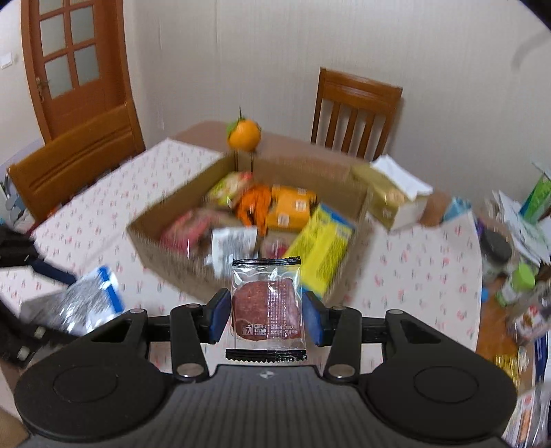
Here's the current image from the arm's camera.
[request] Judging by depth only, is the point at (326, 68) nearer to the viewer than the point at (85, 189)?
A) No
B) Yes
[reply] A
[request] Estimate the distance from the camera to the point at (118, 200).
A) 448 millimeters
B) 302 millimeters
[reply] A
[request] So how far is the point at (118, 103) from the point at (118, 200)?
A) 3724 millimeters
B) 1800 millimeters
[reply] B
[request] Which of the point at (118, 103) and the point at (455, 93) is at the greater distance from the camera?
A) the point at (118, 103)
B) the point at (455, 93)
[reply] A
